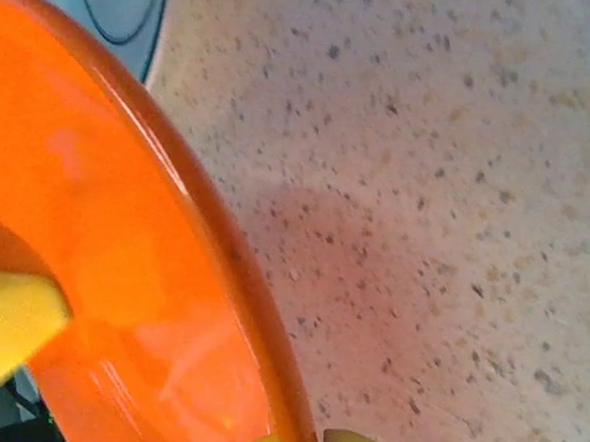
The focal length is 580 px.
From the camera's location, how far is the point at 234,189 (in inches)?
7.51

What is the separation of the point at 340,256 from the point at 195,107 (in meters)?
0.089

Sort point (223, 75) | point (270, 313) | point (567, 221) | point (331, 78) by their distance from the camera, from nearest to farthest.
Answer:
1. point (270, 313)
2. point (567, 221)
3. point (331, 78)
4. point (223, 75)

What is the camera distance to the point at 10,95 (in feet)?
0.445

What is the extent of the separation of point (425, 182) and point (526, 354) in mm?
40

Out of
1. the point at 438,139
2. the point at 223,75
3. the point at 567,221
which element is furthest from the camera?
the point at 223,75

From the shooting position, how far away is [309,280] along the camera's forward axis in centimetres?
16.2

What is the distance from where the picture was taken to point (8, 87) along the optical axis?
0.438ft

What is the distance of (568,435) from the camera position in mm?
100

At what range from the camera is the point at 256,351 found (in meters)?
0.072

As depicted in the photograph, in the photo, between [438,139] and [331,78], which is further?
[331,78]

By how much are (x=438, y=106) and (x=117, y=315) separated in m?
0.106

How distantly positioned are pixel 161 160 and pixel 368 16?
7.7cm

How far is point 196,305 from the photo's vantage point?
13.1cm

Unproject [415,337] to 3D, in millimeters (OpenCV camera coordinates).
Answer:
(28, 27, 130)

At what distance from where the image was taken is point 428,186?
4.78 inches

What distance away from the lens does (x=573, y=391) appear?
0.324 feet

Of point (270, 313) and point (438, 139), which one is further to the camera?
point (438, 139)

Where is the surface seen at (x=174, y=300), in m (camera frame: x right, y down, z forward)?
(-0.029, 0.019, 0.138)

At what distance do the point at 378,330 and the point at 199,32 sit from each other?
119mm

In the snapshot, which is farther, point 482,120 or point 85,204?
point 85,204

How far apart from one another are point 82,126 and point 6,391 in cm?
48.2

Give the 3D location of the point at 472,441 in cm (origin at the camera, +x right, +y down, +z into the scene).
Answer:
(3.8, 4.7, 11.9)
